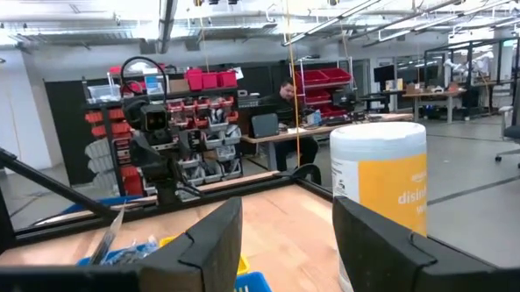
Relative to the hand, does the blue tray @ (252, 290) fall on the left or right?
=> Left
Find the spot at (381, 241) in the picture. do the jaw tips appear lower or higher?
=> Higher
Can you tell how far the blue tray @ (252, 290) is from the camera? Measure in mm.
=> 335 millimeters
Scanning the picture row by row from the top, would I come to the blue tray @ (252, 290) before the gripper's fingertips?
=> No
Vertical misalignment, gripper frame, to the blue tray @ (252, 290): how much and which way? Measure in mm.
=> 209 millimeters down
